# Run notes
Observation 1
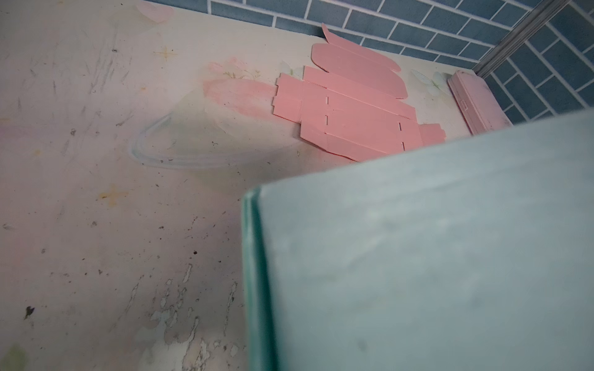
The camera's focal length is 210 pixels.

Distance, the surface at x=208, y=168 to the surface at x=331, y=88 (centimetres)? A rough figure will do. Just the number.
26
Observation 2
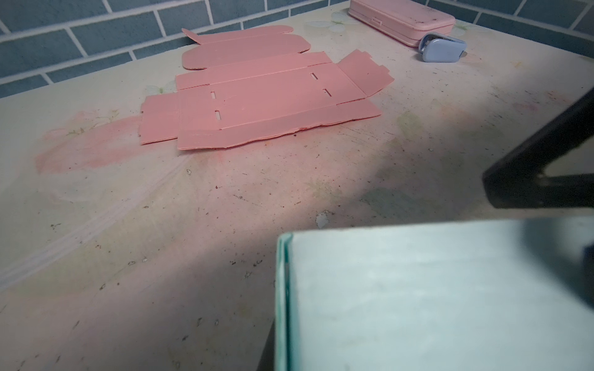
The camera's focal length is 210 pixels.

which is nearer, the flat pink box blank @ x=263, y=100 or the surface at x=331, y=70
flat pink box blank @ x=263, y=100
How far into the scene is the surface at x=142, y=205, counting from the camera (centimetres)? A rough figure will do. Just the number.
18
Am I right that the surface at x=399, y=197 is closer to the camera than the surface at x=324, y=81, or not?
Yep
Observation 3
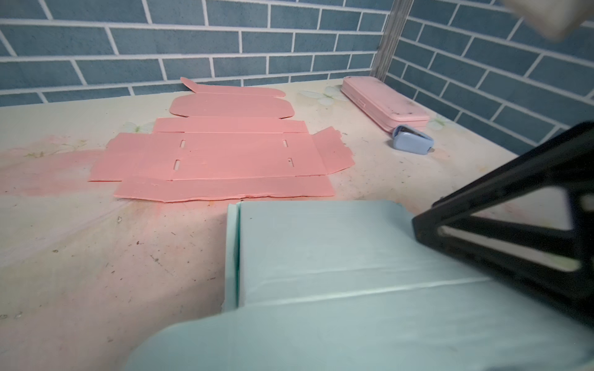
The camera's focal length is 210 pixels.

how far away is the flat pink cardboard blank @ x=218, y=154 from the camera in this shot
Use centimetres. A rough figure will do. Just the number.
29
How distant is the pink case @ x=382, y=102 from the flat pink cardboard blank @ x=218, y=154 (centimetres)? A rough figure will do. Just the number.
32
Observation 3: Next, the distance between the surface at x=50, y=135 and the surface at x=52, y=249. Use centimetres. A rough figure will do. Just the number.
20
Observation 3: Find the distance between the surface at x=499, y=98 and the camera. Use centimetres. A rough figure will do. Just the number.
44
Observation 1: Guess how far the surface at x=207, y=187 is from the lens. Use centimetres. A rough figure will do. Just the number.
24
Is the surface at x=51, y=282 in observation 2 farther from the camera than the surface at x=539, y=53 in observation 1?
Nope
